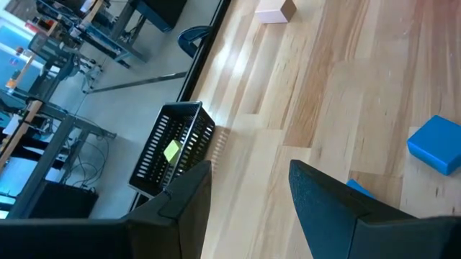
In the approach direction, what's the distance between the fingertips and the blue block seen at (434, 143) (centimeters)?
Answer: 6.3cm
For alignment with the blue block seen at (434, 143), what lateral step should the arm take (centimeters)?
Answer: 14.0cm to the right
